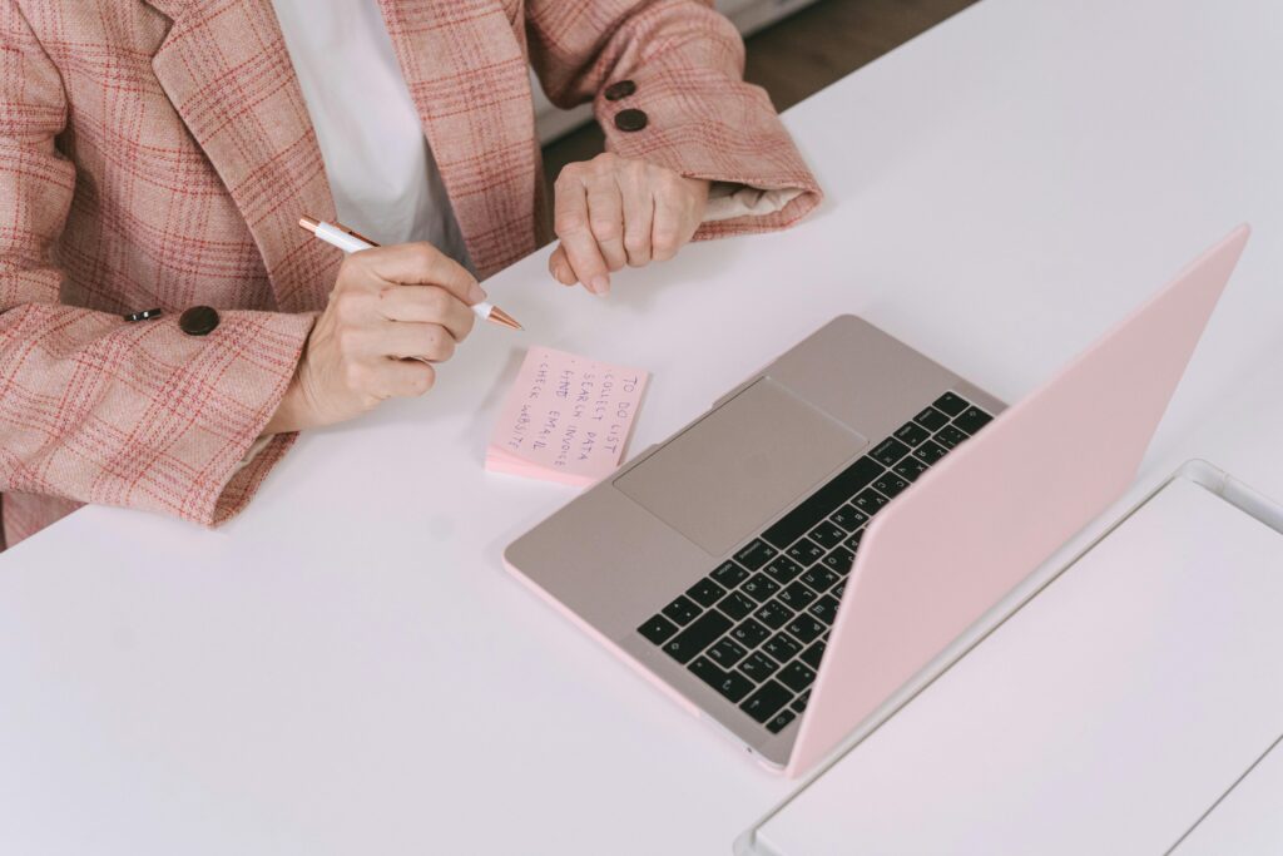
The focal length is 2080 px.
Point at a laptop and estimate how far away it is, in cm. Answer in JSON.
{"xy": [853, 519], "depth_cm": 113.6}
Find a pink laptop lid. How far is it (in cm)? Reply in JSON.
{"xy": [1004, 503], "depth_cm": 101.2}
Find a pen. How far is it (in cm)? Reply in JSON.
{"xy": [363, 243], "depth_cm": 125.9}
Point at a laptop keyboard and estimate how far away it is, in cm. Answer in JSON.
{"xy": [797, 575], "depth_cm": 110.4}
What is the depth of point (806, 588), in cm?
109.7
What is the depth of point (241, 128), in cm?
128.8
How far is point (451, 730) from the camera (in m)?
1.063
